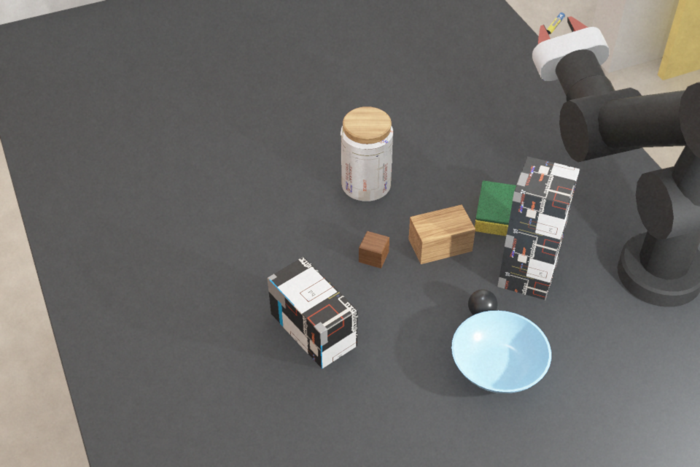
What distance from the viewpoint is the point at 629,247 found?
57.39 inches

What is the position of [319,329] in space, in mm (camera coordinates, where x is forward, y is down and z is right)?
(1295, 129, -41)

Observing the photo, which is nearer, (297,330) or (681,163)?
(681,163)

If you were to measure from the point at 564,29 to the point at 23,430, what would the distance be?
7.339 ft

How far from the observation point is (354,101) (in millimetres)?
1743

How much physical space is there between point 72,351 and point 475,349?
22.53 inches

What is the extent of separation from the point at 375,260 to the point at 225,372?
287 mm

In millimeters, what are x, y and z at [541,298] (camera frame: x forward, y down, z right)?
(1435, 97, 284)

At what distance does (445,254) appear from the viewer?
148.4cm

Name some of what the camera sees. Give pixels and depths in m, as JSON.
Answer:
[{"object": "box", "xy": [537, 226], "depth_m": 1.332}, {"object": "cube", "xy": [373, 249], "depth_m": 1.454}]

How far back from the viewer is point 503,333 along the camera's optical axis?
1.378 meters

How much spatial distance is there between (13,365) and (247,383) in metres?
1.339

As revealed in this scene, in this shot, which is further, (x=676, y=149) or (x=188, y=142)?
(x=676, y=149)

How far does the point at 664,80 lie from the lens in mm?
3227

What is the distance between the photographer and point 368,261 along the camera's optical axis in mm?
1474

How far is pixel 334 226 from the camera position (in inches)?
60.47

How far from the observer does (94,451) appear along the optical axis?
1267mm

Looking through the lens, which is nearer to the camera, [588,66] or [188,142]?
[588,66]
